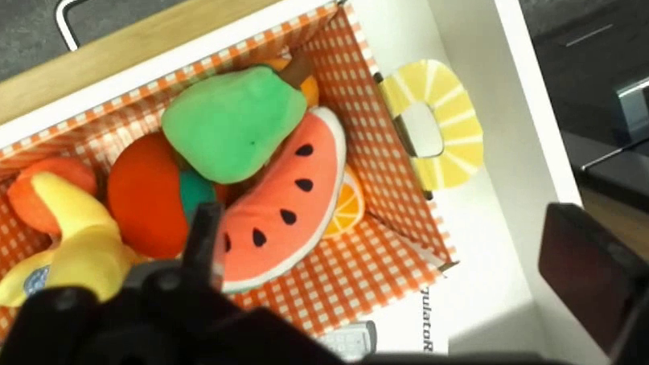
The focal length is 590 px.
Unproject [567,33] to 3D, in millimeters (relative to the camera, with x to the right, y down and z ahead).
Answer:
(419, -261, 1059)

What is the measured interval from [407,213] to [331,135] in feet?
0.245

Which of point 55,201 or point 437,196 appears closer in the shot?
point 55,201

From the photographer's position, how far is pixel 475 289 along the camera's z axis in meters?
0.509

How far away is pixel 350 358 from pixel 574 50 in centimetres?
68.2

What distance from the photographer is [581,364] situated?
1.648 feet

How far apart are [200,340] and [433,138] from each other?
0.274 metres

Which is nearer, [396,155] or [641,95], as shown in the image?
[396,155]

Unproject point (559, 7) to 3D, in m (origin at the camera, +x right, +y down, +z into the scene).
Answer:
(0.463, -0.350, 1.206)

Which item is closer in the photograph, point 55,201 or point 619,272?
point 619,272

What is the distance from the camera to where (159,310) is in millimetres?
107

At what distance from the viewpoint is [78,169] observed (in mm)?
363

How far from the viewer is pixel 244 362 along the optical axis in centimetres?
8.8

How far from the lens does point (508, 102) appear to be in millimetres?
390

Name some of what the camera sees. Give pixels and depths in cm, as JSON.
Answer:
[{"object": "orange-white checked basket", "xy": [361, 265], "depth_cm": 40.2}]

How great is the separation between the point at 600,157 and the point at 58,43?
885 millimetres

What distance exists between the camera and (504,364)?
0.100 metres

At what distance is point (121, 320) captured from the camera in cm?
11.0
